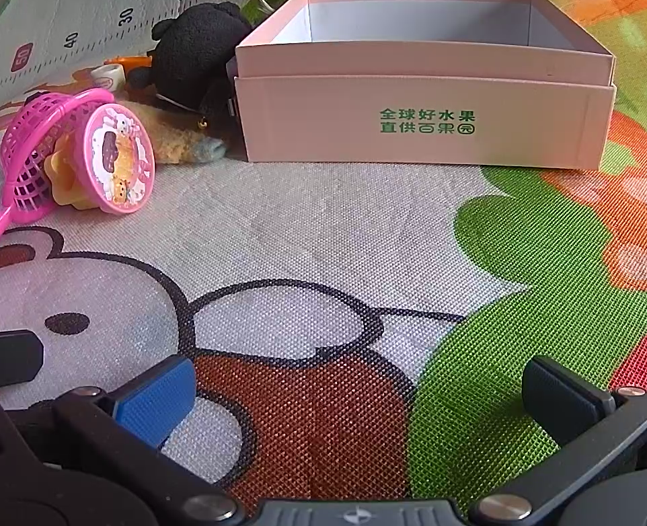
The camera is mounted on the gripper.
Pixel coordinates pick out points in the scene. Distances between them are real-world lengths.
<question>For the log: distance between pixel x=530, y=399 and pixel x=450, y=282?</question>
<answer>Close to 6.7cm.</answer>
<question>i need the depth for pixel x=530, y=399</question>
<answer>Maybe 13.5cm.</answer>
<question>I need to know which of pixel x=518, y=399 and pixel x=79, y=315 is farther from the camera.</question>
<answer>pixel x=79, y=315</answer>
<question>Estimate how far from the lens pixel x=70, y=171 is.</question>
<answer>It's roughly 22.2cm from the lens.</answer>
